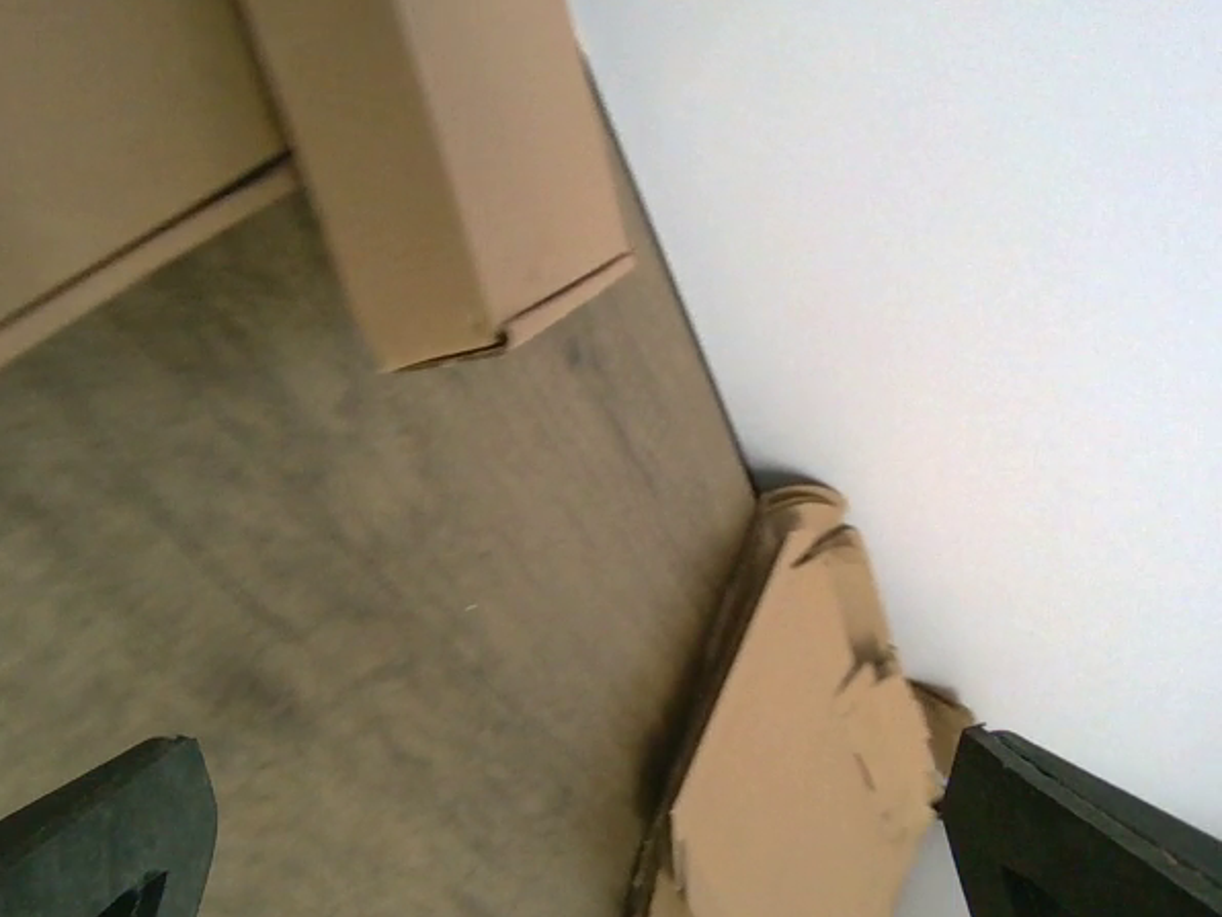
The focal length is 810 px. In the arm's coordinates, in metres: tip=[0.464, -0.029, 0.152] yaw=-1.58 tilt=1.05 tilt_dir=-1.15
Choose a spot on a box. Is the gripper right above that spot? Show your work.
Box: at (445, 124)
Where the gripper would land: (24, 636)
Gap right in the image ~ 0.052 m
Gap up in the image ~ 0.106 m
Image right, in the arm's axes = (cos(yaw), sin(yaw)) = (cos(-1.58), sin(-1.58)) = (-0.009, -1.000)
Image up, in the arm's axes = (-sin(yaw), cos(yaw)) = (1.000, -0.009)
Move = gap right * image right + gap up * image up = 0.052 * (-0.009, -1.000) + 0.106 * (1.000, -0.009) = (0.106, -0.053) m
Goal = tip + move = (0.464, -0.029) + (0.106, -0.053) = (0.570, -0.082) m
Length of the move = sqrt(0.106**2 + (-0.053)**2) = 0.119 m
Lined up (within 0.02 m)? 0.119 >= 0.02, so no
